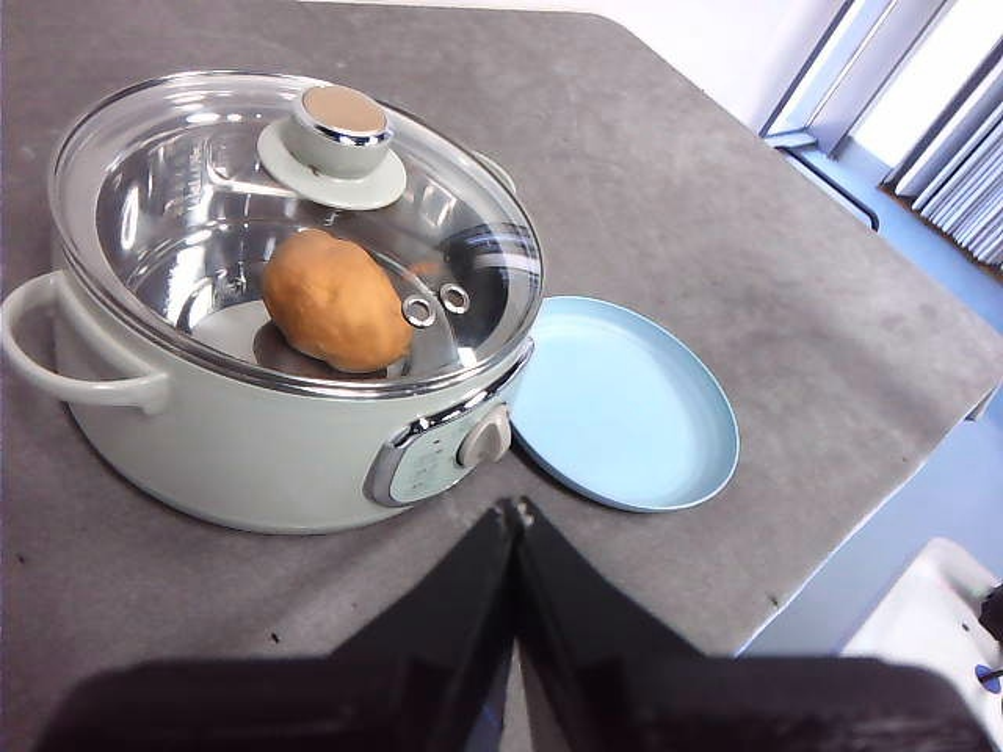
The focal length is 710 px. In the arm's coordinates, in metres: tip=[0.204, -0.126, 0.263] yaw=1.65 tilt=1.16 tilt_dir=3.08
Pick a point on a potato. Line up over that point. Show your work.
Potato: pixel (333, 300)
Going straight down, the gripper lands: below the picture
Offset right in the picture: about -0.052 m
Offset up in the picture: about 0.221 m
Picture right, in the arm's axes = (cos(yaw), sin(yaw)) = (cos(1.65), sin(1.65)) = (-0.079, 0.997)
Picture up, in the arm's axes = (-sin(yaw), cos(yaw)) = (-0.997, -0.079)
Move = offset right * picture right + offset up * picture up = -0.052 * (-0.079, 0.997) + 0.221 * (-0.997, -0.079) = (-0.216, -0.069) m
Goal = tip + move = (0.204, -0.126) + (-0.216, -0.069) = (-0.012, -0.195) m
Length of the move = sqrt((-0.216)^2 + (-0.069)^2) = 0.227 m
Lined up already (within 0.02 m)? 0.227 >= 0.02, so no
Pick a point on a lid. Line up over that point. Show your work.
Lid: pixel (300, 235)
Going straight down, the gripper lands: below the picture
Offset right in the picture: about -0.079 m
Offset up in the picture: about 0.271 m
Picture right, in the arm's axes = (cos(yaw), sin(yaw)) = (cos(1.65), sin(1.65)) = (-0.079, 0.997)
Picture up, in the arm's axes = (-sin(yaw), cos(yaw)) = (-0.997, -0.079)
Move = offset right * picture right + offset up * picture up = -0.079 * (-0.079, 0.997) + 0.271 * (-0.997, -0.079) = (-0.264, -0.100) m
Goal = tip + move = (0.204, -0.126) + (-0.264, -0.100) = (-0.060, -0.226) m
Length of the move = sqrt((-0.264)^2 + (-0.100)^2) = 0.282 m
Lined up already (within 0.02 m)? 0.282 >= 0.02, so no
